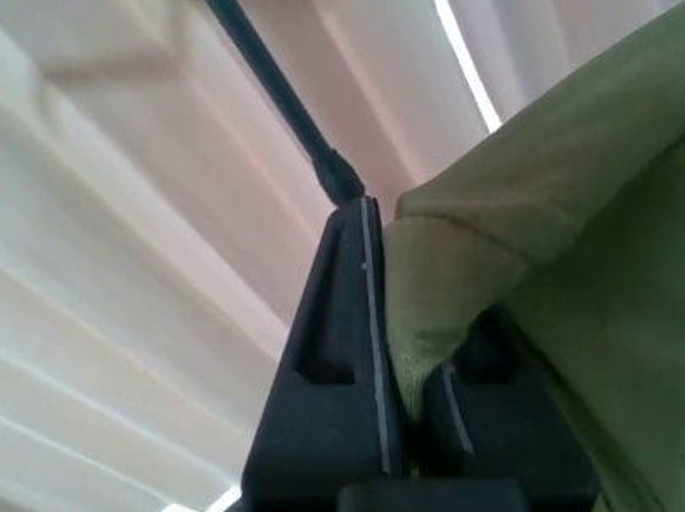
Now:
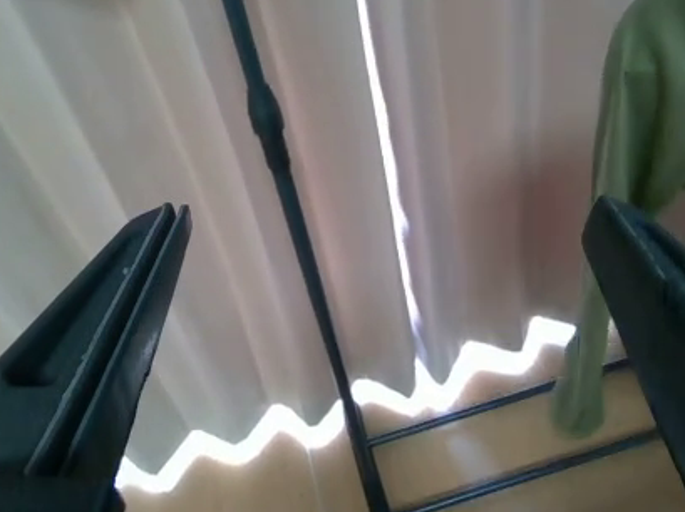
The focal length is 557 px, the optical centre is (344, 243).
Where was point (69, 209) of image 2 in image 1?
[185, 268]
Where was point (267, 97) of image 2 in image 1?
[327, 161]
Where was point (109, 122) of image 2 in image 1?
[197, 188]
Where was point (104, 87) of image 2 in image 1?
[184, 156]
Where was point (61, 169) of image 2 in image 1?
[166, 237]
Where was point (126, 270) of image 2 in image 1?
on the gripper
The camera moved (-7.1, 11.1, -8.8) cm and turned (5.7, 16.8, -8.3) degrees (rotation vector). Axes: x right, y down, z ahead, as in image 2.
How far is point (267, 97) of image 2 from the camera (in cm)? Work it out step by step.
Same point in image 1: (327, 161)
Lens distortion: small
Corrected for the turn = (327, 161) rotated by (-5.7, -16.8, 8.3) degrees = (167, 201)
Disparity in y = 201 − 97 = 104 px
Pixels from centre = 201 − 243 = -42 px
Depth = (focal length × move down − pixels from centre × move ahead) / disparity = (557 × 11.1 − (-42) × (-8.8)) / 104 = (6182.7 − 369.6) / 104 = 5813.1 / 104 = 55.9 cm
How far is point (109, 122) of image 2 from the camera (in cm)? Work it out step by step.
Same point in image 1: (197, 188)
Lens distortion: small
Corrected for the turn = (197, 188) rotated by (-5.7, -16.8, 8.3) degrees = (11, 204)
Disparity in x = 11 − 109 = -98 px
Pixels from centre = 11 − 344 = -333 px
Depth = (focal length × move right − pixels from centre × move ahead) / disparity = (557 × (-7.1) − (-333) × (-8.8)) / (-98) = (-3954.7 − 2930.4) / (-98) = -6885.1 / (-98) = 70.3 cm
